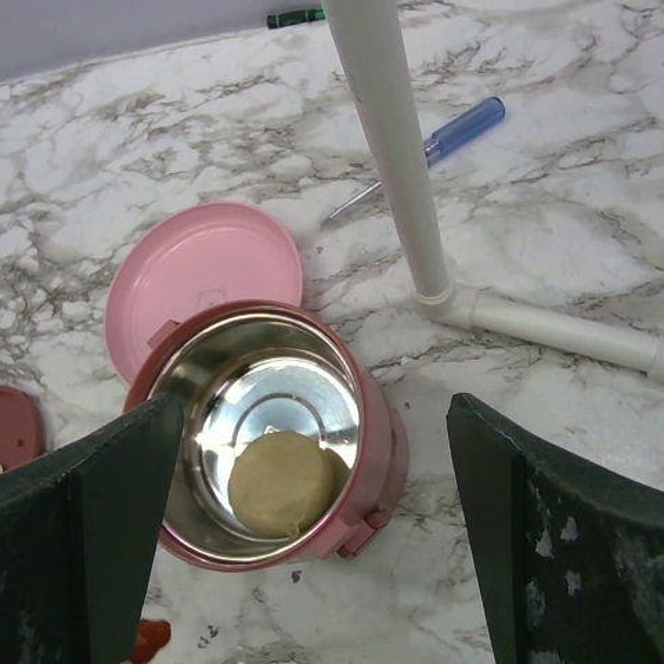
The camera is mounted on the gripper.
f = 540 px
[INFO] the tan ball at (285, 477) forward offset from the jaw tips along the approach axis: 5 cm.
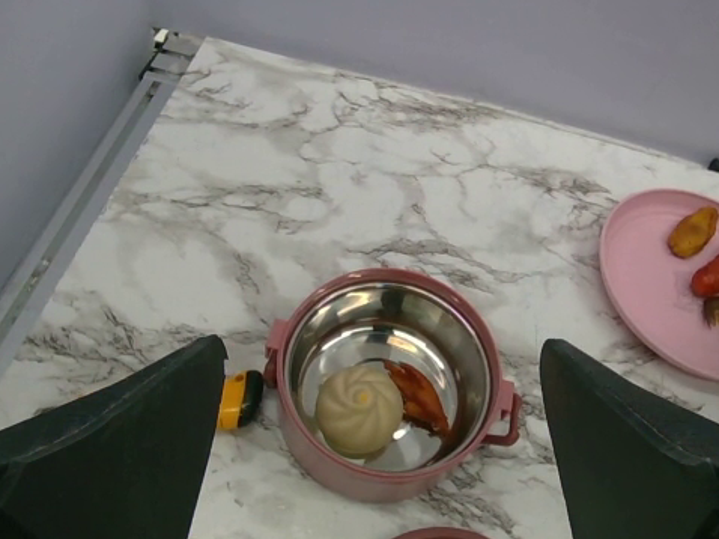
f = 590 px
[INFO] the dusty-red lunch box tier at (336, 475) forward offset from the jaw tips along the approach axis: 6 cm.
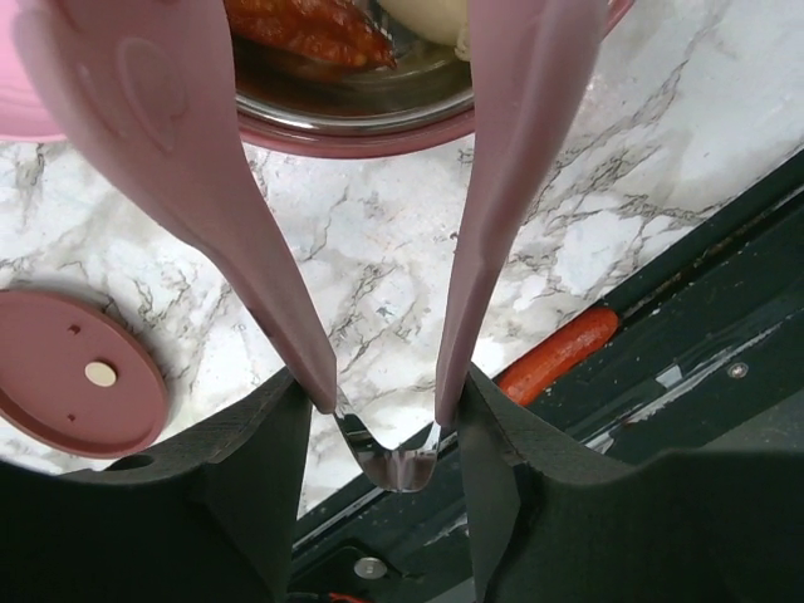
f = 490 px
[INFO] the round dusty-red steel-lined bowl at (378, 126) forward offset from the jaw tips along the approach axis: 3 cm.
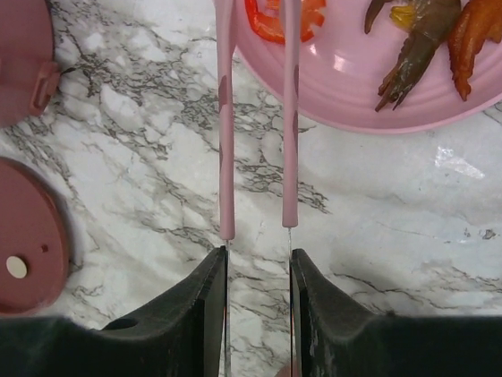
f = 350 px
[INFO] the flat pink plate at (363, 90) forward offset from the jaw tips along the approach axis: 11 cm.
